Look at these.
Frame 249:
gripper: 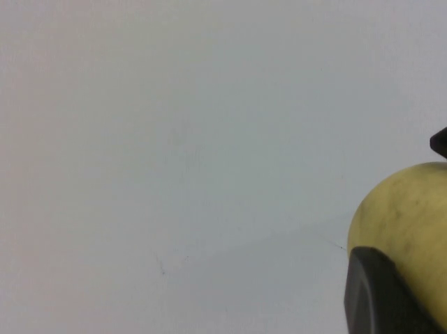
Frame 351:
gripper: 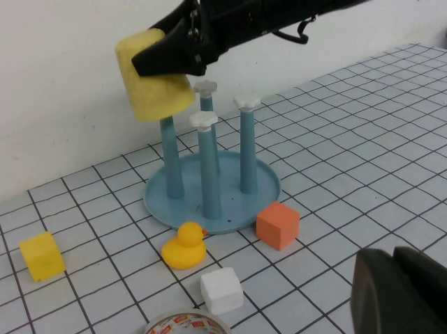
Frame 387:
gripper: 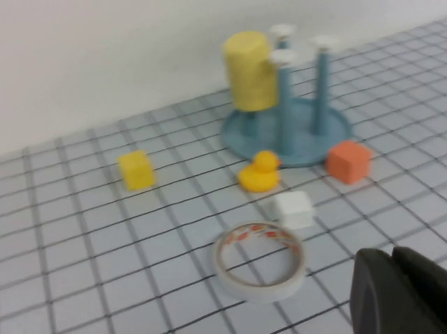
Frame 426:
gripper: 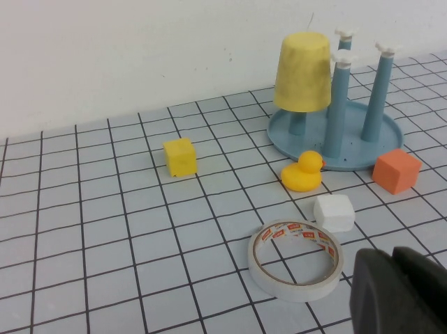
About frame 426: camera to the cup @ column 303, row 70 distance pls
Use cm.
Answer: About 53.2cm.
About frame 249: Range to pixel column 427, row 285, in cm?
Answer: About 9.5cm.
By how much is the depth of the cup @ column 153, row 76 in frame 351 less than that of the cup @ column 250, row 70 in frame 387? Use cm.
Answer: 9.8cm.
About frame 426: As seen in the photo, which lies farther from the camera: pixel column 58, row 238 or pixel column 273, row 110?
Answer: Pixel column 273, row 110.
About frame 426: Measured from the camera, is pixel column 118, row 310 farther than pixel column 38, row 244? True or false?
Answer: False.
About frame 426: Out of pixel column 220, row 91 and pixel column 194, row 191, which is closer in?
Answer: Pixel column 194, row 191.
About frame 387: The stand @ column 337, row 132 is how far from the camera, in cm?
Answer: About 61.2cm.
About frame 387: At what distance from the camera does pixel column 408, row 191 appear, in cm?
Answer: About 50.2cm.
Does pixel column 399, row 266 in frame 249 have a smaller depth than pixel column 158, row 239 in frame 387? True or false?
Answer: True.
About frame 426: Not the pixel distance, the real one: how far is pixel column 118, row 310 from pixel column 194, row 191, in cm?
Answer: About 18.1cm.
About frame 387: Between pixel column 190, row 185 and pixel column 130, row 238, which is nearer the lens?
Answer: Pixel column 130, row 238.
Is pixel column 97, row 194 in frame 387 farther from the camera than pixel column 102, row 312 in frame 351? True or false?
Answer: True.
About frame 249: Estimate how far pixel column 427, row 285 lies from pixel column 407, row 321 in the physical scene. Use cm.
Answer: About 2.1cm.
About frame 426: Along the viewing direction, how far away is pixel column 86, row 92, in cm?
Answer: About 64.9cm.
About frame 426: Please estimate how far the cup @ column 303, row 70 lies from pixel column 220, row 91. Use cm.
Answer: About 22.6cm.
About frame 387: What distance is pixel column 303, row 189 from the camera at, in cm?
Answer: About 51.6cm.
